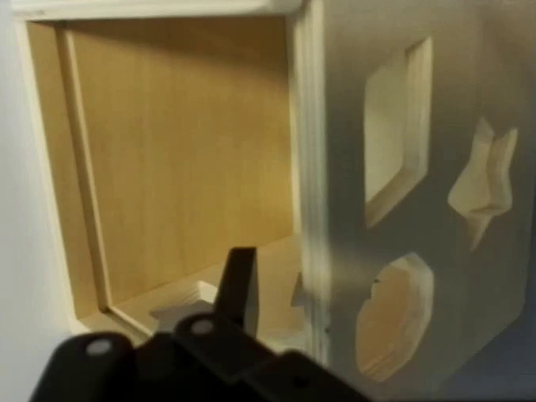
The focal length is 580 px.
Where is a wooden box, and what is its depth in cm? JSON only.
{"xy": [242, 138], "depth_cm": 29.0}
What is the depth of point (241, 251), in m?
0.152
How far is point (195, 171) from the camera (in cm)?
27.3
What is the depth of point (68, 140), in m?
0.224
